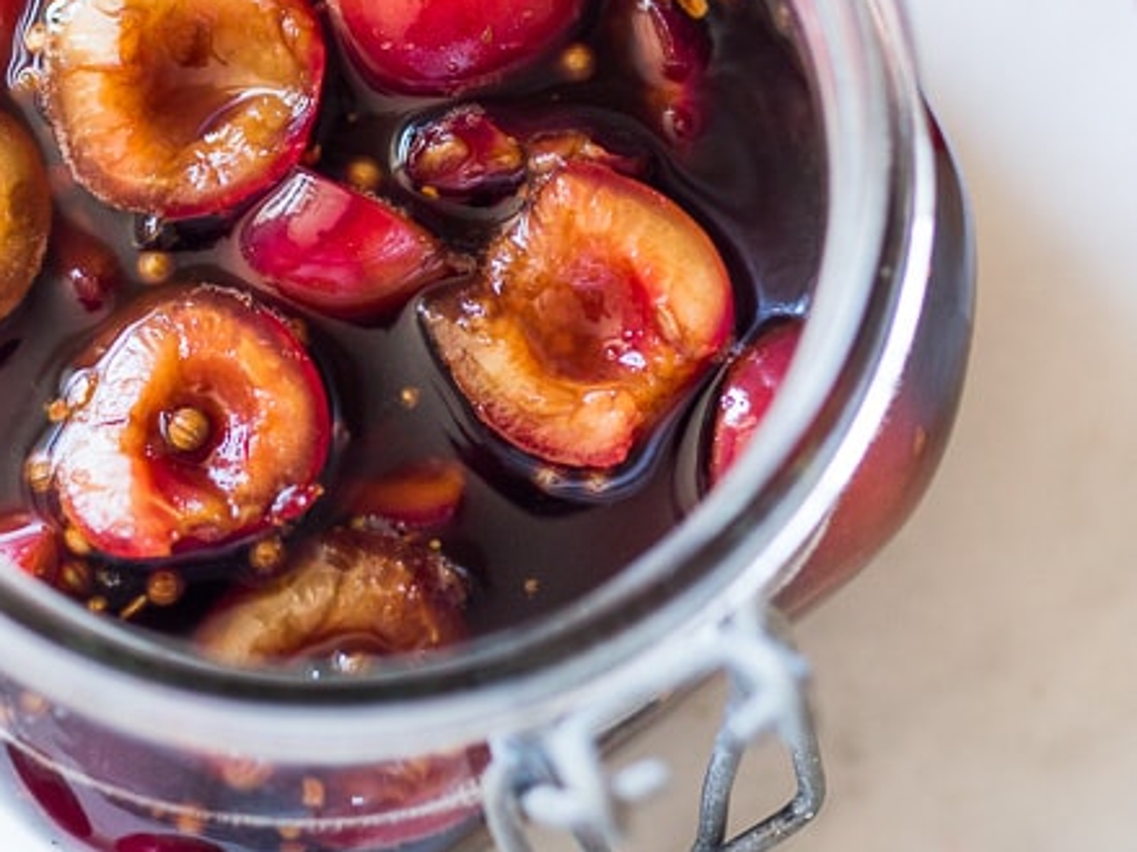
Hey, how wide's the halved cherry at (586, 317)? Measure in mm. A gripper closing on the halved cherry at (586, 317) needs an opening of about 24 mm.
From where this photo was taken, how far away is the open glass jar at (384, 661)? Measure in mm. From the lens, the open glass jar at (384, 661) is about 306 mm away.
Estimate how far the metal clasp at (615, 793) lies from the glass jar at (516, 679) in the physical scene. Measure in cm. Between the glass jar at (516, 679) and the metal clasp at (615, 793), the distance is 1.2 cm.
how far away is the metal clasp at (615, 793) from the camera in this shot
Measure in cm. The camera sees the metal clasp at (615, 793) at a depth of 28.7 cm.
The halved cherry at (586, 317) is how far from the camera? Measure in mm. Along the camera's viewing axis, the halved cherry at (586, 317) is 315 mm out.
